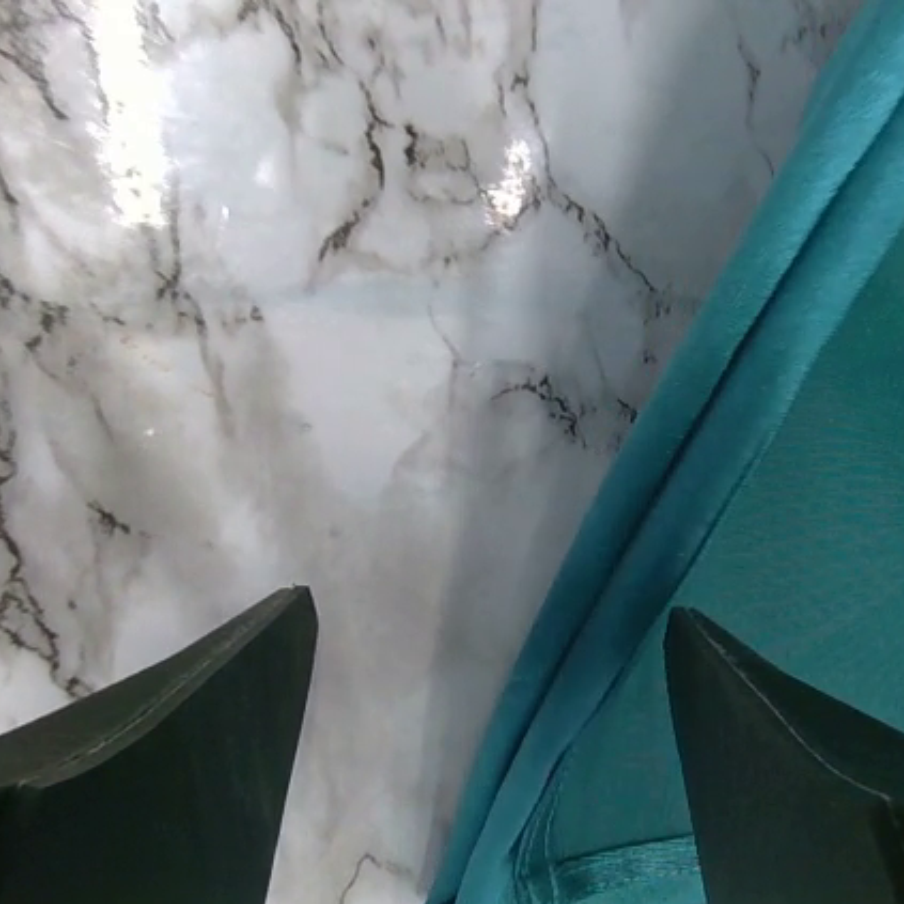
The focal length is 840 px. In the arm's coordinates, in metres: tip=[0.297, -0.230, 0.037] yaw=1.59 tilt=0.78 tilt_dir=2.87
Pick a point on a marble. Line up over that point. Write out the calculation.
Marble: at (229, 300)
Where the gripper would land: (460, 604)
Gap right in the picture ≈ -0.041 m
Gap up in the picture ≈ 0.058 m
Picture right, in the arm's axes = (cos(yaw), sin(yaw)) = (cos(1.59), sin(1.59)) = (-0.019, 1.000)
Picture up, in the arm's axes = (-sin(yaw), cos(yaw)) = (-1.000, -0.019)
Move = gap right × picture right + gap up × picture up = -0.041 × (-0.019, 1.000) + 0.058 × (-1.000, -0.019) = (-0.057, -0.042) m
Target = tip + move = (0.297, -0.230) + (-0.057, -0.042) = (0.240, -0.272) m
Distance to move = √((-0.057)² + (-0.042)²) = 0.071 m
Lined up before the move (within 0.02 m)? 0.071 ≥ 0.02, so no
